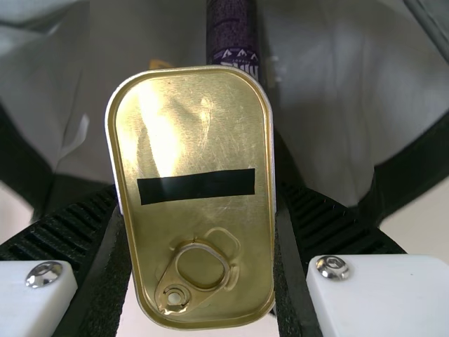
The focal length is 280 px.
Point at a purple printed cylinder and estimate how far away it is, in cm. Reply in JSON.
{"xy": [232, 31], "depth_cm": 26.6}
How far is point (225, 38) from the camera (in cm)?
26.5
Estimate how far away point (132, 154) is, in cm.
9.4
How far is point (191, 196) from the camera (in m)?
0.10
